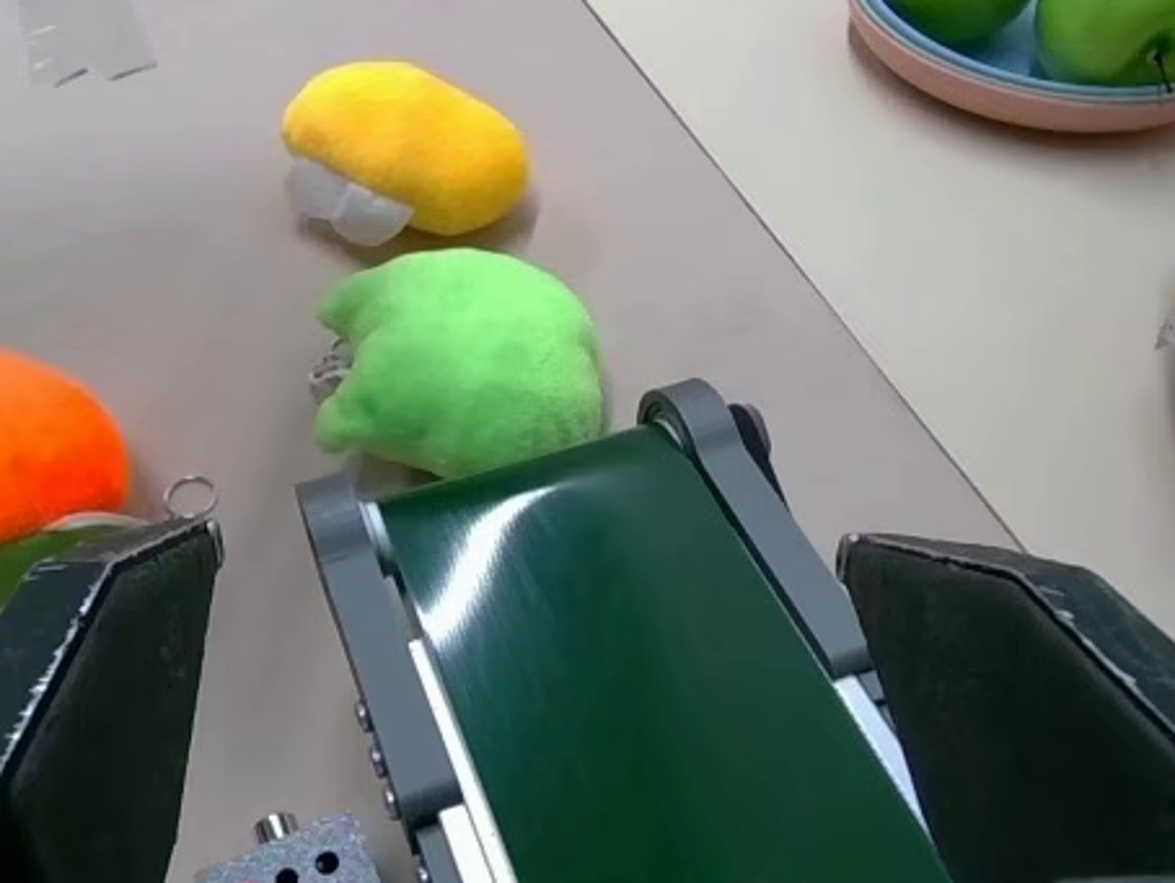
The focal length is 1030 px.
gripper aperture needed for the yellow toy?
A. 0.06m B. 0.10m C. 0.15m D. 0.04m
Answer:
A
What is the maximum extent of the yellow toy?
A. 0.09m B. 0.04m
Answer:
A
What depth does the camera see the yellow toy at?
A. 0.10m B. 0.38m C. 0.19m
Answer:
B
